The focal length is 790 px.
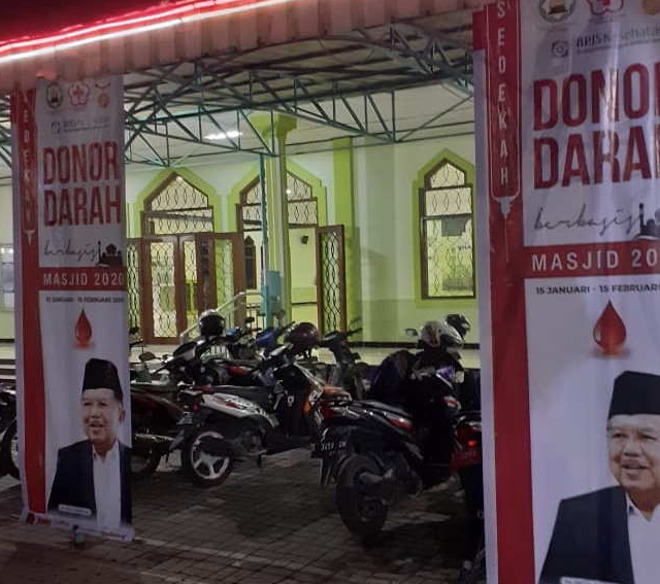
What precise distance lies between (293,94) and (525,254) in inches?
308

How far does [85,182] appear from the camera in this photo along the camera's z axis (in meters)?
4.90

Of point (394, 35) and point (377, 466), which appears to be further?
point (394, 35)

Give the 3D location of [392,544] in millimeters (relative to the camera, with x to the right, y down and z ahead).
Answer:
(376, 1521, 4777)

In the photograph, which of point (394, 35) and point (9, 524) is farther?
point (394, 35)

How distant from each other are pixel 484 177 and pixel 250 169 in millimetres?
11737

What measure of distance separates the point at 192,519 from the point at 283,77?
6193 mm

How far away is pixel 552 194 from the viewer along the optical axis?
347 centimetres

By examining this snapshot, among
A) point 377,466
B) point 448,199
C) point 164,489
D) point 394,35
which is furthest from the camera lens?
point 448,199

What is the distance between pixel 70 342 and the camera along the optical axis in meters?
4.99

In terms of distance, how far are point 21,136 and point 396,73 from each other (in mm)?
5721

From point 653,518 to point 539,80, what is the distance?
1.96 meters

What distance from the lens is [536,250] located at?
352 cm

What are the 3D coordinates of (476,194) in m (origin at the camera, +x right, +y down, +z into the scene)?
(0.70, -0.46, 3.71)

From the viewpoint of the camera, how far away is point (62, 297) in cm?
501

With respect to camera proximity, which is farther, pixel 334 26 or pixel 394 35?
pixel 394 35

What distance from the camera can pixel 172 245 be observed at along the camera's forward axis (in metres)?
15.0

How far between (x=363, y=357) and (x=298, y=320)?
2514mm

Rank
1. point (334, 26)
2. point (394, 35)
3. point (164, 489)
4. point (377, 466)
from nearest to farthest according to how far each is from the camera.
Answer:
1. point (334, 26)
2. point (377, 466)
3. point (164, 489)
4. point (394, 35)

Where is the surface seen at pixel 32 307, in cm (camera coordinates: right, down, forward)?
(-192, 10, 514)

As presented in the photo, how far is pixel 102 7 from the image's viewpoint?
15.1 ft

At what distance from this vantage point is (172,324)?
15411mm

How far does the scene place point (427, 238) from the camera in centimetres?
1357
